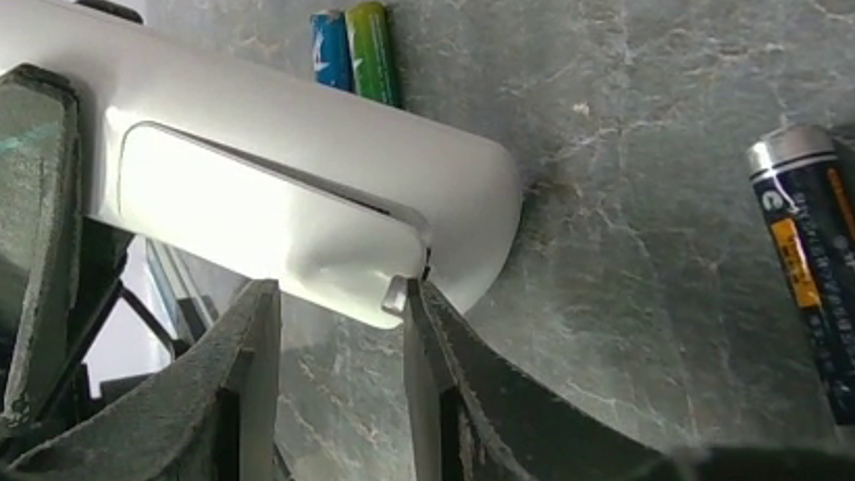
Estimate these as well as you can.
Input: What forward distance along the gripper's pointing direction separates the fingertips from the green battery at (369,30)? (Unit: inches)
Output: 3.3
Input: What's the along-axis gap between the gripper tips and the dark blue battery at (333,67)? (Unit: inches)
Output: 3.8
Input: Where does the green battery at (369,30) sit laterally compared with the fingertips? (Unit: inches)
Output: 0.3 right
